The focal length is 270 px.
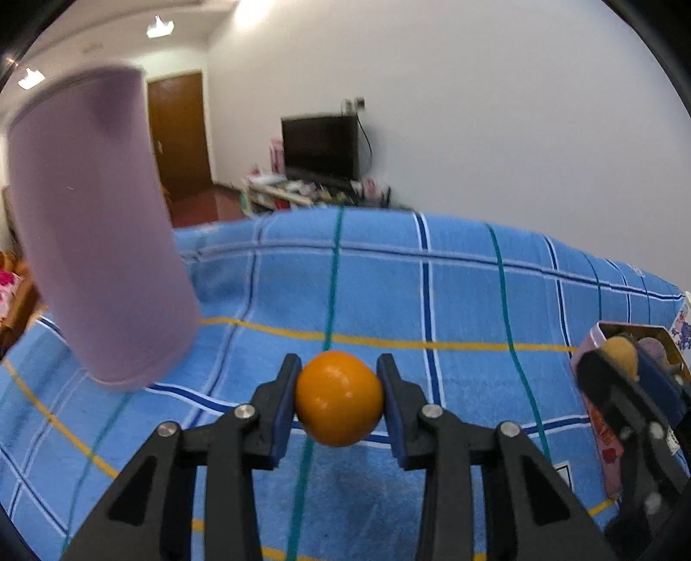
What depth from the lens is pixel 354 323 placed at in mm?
209

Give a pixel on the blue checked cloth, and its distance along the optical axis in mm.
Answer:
(458,302), 213 mm

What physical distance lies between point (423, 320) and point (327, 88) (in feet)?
6.47

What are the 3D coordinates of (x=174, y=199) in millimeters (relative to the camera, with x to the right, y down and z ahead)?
(-2563, -1508, 3379)

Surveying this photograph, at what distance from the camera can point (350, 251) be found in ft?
0.77

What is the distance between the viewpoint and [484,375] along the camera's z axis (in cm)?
17.1

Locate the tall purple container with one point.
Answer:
(95, 233)

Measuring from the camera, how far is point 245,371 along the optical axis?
0.17 meters

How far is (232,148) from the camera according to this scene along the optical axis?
285.2cm

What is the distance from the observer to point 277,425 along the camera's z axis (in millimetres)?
72

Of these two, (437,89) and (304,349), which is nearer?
(304,349)

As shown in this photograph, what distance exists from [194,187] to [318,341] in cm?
440.9

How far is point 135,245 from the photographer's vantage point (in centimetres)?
13.6

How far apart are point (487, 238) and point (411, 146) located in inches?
52.63

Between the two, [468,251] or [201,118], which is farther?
[201,118]

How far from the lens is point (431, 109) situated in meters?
1.08

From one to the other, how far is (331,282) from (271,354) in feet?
0.26

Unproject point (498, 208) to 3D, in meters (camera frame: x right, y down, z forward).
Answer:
(0.796, -0.433, 1.084)

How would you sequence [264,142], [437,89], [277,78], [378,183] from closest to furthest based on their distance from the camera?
[437,89], [378,183], [277,78], [264,142]
